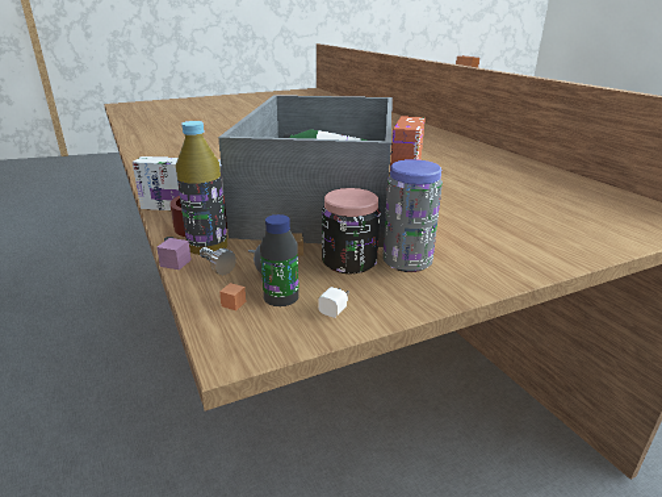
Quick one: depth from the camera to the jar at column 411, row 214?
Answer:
65.3 cm.
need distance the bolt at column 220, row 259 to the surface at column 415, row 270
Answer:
28.1 cm.
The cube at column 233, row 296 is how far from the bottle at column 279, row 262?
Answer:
7.5 cm.
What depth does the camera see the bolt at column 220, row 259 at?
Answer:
66.9 cm.
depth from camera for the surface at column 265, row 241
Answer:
58.6 cm.
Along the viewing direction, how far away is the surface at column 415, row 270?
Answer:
69.2 cm.
